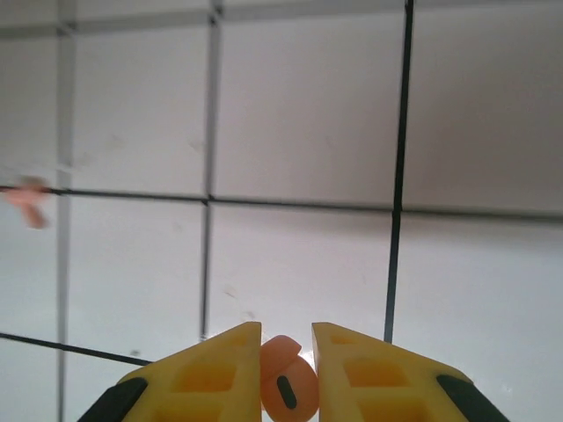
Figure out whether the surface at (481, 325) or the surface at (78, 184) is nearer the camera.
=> The surface at (481, 325).
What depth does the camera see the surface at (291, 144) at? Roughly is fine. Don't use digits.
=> Eighteen centimetres.
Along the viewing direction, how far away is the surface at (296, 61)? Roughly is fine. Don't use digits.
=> Eighteen centimetres.
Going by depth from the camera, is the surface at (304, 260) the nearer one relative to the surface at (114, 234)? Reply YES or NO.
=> YES.
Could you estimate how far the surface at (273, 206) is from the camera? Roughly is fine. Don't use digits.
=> Eighteen centimetres.
